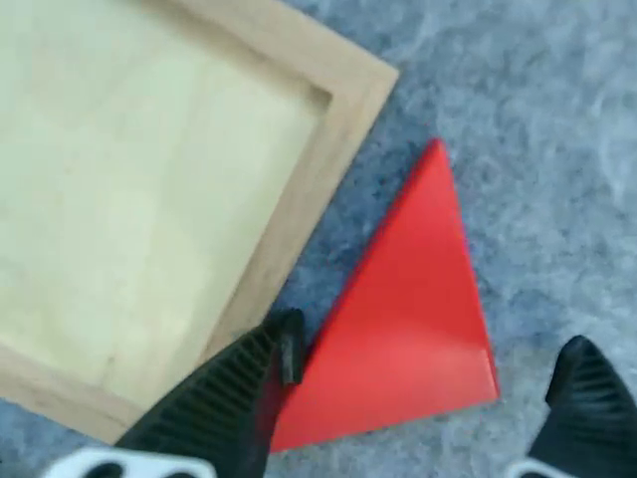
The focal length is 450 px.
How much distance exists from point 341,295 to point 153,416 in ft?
0.162

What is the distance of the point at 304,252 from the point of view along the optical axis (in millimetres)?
111

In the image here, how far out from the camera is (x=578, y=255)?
4.25 inches

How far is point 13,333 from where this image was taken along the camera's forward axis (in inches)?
4.80

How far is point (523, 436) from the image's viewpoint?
0.128 metres

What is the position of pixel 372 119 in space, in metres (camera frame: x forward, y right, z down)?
(0.092, 0.009, -0.025)

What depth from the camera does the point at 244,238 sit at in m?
0.108

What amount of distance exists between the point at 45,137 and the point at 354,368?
91mm

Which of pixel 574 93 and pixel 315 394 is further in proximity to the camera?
pixel 315 394

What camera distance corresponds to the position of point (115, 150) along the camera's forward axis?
103 millimetres

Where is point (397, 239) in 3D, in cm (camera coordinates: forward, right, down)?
(10.1, 1.5, 0.0)

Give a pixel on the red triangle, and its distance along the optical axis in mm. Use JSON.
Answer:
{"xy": [398, 310], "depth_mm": 108}

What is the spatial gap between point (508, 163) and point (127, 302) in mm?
99

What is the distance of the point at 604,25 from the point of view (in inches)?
3.57

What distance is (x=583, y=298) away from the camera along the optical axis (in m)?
0.112

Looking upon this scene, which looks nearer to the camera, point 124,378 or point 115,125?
point 115,125

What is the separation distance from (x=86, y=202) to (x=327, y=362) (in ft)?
0.231
